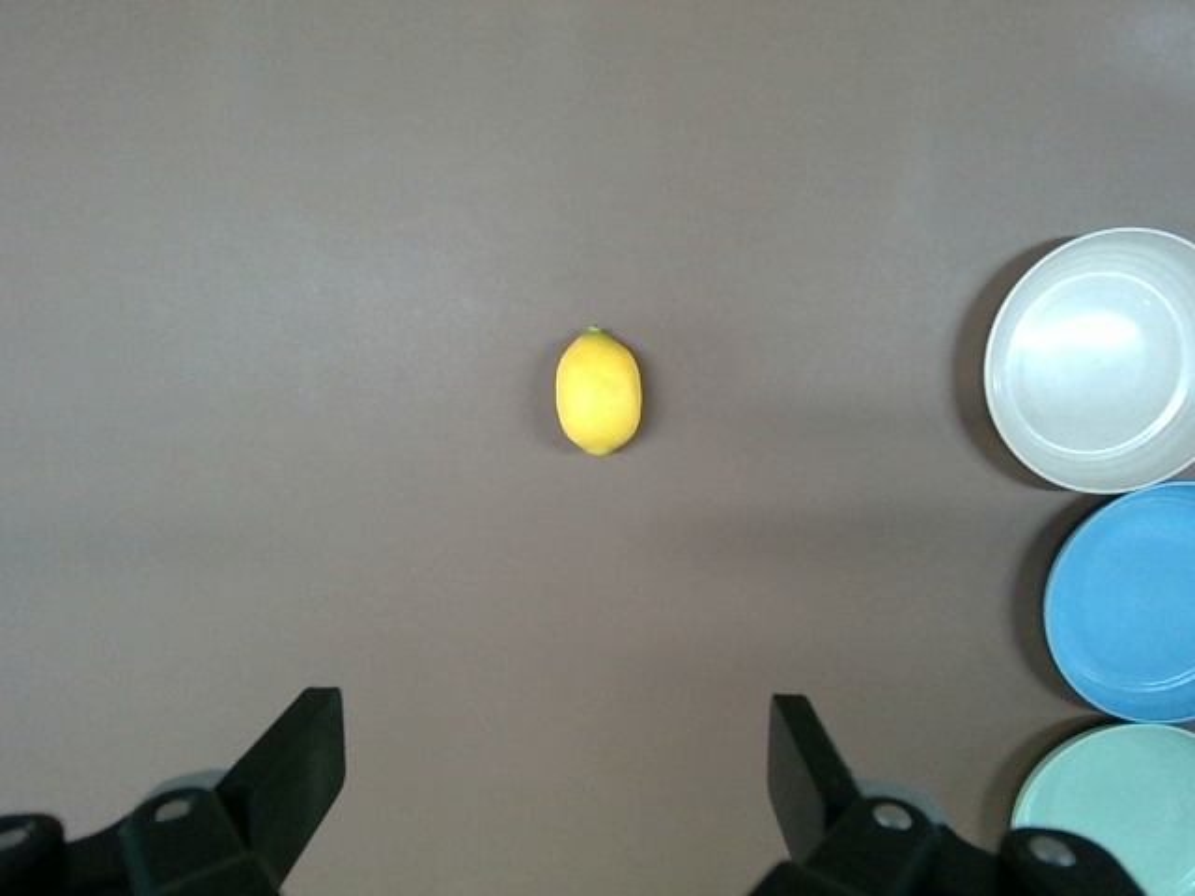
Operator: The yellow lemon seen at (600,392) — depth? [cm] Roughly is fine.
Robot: 51 centimetres
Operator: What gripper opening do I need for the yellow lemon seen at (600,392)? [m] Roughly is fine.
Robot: 0.06 metres
